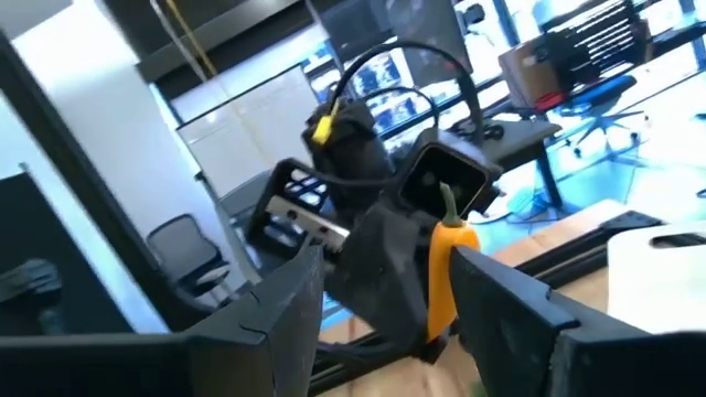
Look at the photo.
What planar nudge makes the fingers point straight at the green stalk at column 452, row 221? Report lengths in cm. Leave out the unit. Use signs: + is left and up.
(-2.4, 0.2)
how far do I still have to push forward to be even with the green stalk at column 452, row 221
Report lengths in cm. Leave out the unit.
2.5
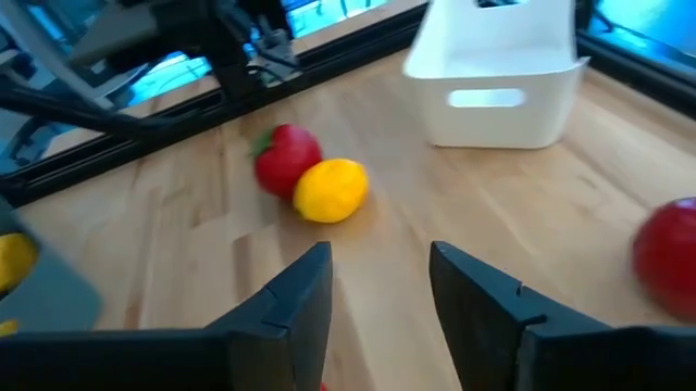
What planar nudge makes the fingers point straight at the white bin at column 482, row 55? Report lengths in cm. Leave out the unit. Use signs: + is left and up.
(-14.3, 6.5)
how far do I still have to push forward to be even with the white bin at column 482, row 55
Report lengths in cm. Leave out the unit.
36.2
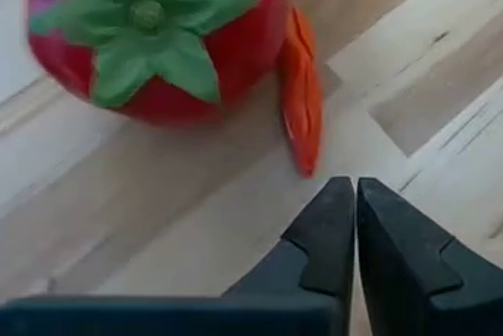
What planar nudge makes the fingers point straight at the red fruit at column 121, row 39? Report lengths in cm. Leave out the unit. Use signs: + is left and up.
(5.2, 3.6)
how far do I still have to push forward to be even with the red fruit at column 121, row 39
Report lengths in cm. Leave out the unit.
0.6
